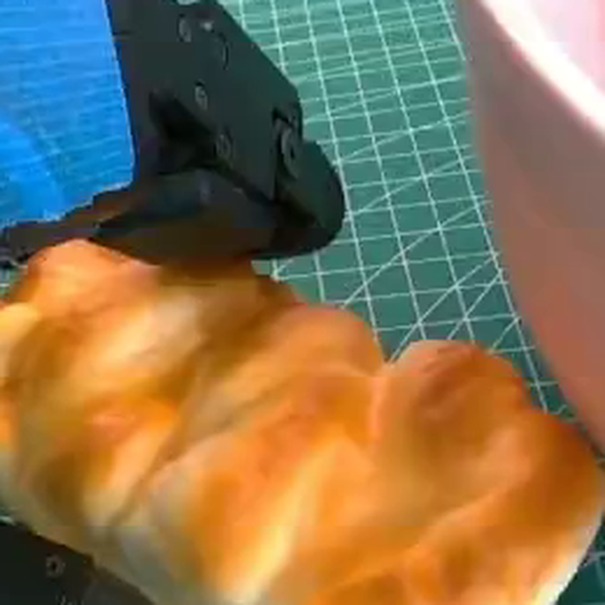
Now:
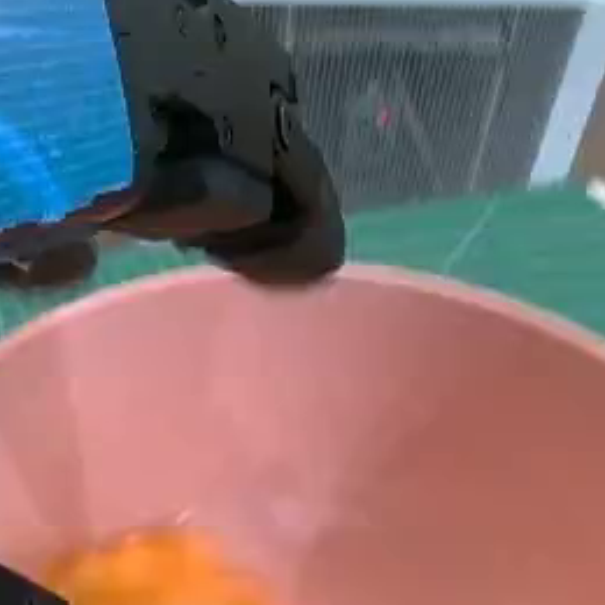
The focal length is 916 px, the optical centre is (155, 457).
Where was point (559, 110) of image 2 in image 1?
out of view
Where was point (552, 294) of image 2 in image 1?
out of view
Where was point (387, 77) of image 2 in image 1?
out of view
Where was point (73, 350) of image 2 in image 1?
out of view
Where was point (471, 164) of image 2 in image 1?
out of view
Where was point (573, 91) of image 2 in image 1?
out of view
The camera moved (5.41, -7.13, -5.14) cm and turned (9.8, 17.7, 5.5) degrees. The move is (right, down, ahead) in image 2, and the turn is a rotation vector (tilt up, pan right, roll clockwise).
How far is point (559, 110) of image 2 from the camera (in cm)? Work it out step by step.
Match in image 1: out of view, so can't triangulate
Depth ≈ 130.8 cm
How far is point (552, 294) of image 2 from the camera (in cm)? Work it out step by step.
Match in image 1: out of view, so can't triangulate
Depth ≈ 41.2 cm
